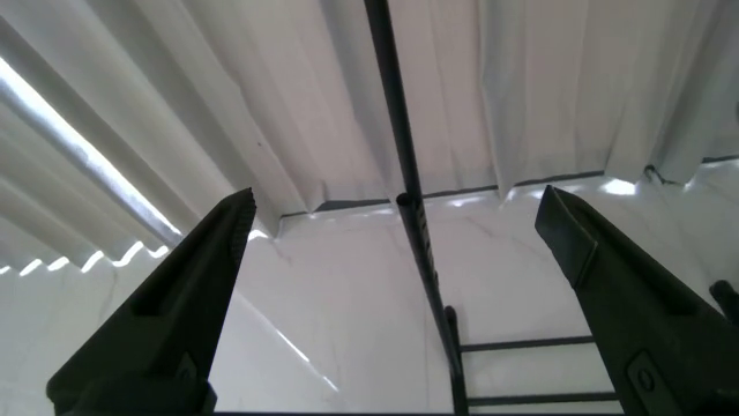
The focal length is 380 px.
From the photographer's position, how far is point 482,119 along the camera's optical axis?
121.4 cm

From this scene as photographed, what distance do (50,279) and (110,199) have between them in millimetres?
622

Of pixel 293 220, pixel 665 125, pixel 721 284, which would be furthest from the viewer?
pixel 293 220

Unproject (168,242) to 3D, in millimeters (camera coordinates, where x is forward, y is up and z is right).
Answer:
(1539, -127, -817)

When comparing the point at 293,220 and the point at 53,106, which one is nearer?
the point at 53,106

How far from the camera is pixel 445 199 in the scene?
4.708 feet

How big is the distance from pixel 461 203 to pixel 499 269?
0.992 feet

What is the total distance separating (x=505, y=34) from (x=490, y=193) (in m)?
0.584

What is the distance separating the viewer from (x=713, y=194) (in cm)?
118.7

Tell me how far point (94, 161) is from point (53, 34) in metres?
0.438

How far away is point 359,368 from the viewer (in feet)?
3.635

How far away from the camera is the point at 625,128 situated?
117.8 cm

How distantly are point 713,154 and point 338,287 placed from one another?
4.384 feet

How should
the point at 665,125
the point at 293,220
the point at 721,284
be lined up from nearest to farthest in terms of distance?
the point at 721,284
the point at 665,125
the point at 293,220

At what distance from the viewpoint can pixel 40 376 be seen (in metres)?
1.359

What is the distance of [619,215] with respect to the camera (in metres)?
1.221

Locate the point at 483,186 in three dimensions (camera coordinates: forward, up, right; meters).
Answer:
(1.409, 0.092, 0.439)

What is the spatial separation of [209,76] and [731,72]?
1.436 metres

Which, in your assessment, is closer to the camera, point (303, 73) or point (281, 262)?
point (303, 73)

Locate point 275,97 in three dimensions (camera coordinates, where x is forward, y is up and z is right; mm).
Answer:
(1171, 356, -284)

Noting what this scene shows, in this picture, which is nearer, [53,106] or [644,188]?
[53,106]

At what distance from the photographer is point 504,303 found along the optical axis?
44.48 inches

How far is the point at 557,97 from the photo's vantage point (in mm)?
1166
